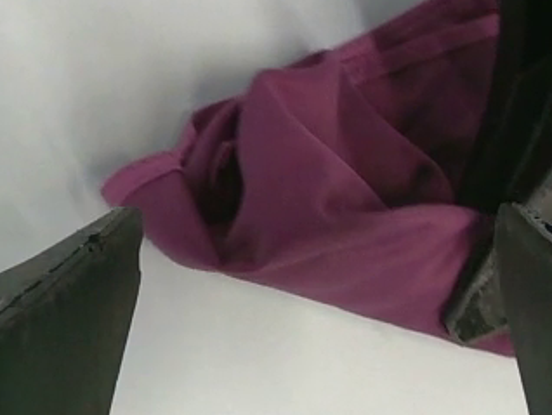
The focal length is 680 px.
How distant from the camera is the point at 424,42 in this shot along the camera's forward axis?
0.771ft

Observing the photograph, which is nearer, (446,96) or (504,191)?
(504,191)

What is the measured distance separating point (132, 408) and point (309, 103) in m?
0.102

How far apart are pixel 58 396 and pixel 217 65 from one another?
0.124 meters

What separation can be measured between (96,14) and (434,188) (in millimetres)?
119

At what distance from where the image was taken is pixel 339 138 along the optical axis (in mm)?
213

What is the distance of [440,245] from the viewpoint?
0.194 metres

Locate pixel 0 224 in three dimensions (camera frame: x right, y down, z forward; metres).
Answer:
(-0.072, 0.004, 0.184)

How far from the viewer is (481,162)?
0.215m

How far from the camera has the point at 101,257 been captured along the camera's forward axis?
126 mm

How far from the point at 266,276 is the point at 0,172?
7.6 centimetres

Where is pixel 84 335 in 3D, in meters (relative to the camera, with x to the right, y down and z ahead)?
(-0.032, 0.021, 0.119)

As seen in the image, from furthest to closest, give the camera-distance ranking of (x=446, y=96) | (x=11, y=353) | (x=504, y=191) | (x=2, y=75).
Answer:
(x=446, y=96)
(x=504, y=191)
(x=2, y=75)
(x=11, y=353)

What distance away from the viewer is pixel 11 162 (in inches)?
7.25

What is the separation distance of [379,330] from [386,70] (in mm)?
90

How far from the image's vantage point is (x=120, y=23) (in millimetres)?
194

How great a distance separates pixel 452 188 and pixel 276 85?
0.237 feet

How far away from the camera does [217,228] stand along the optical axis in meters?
0.200

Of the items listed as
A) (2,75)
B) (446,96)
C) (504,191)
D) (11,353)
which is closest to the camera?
(11,353)

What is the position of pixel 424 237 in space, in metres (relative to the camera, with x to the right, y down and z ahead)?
(0.042, 0.008, 0.190)

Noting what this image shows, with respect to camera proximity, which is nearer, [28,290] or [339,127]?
[28,290]

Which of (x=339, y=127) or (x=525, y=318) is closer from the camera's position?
(x=525, y=318)

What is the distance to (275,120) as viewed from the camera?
19.2 cm
